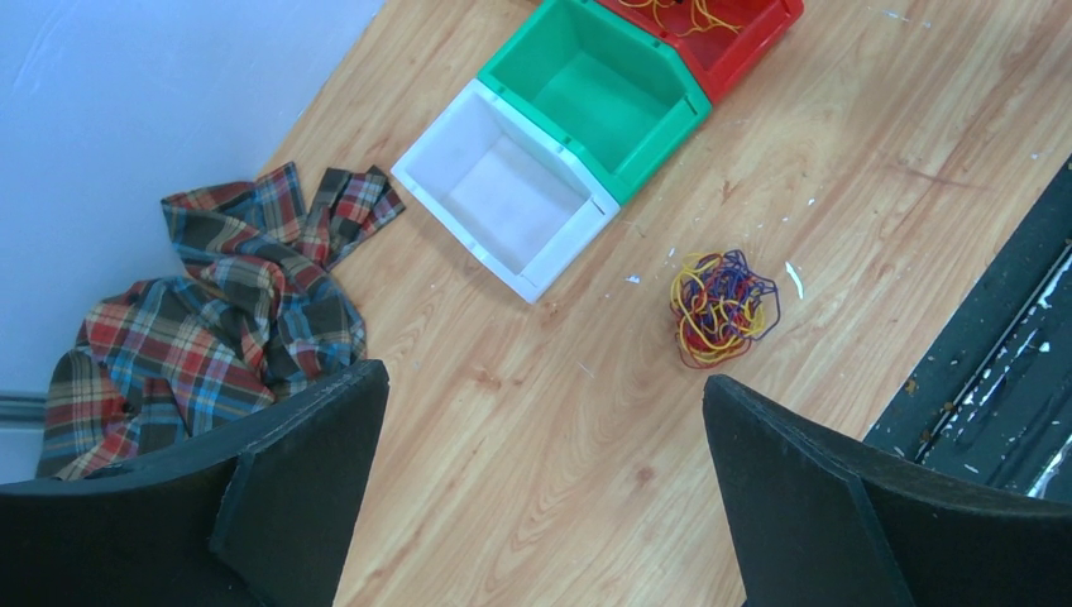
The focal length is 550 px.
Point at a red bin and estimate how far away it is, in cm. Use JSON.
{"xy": [719, 51], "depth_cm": 52.4}
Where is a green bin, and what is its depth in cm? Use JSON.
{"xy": [589, 76], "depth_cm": 56.5}
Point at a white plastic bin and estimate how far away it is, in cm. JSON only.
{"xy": [503, 186], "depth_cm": 56.7}
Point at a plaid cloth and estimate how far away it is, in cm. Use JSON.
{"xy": [214, 340], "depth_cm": 56.4}
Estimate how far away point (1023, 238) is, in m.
0.421
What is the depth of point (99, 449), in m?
0.563
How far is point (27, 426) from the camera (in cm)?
60.2
